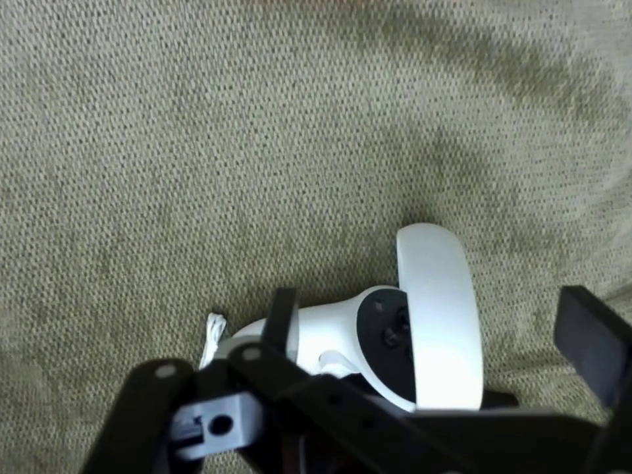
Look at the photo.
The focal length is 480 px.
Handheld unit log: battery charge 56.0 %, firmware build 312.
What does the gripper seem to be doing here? It looks to be reaching for or picking up the white handheld device.
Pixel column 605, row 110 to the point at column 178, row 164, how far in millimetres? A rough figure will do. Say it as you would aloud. Two hundred twenty-eight millimetres
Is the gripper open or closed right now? Open, jaws spread apart
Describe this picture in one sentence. A wrist-camera view of black gripper parts over a white VR-style controller with a dark button face, lying on woven greenish-beige fabric.
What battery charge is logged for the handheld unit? 56.0 %
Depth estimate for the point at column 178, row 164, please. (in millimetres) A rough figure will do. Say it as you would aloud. Two hundred forty millimetres
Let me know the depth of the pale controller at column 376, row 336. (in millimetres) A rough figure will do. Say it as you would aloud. Two hundred thirty-seven millimetres
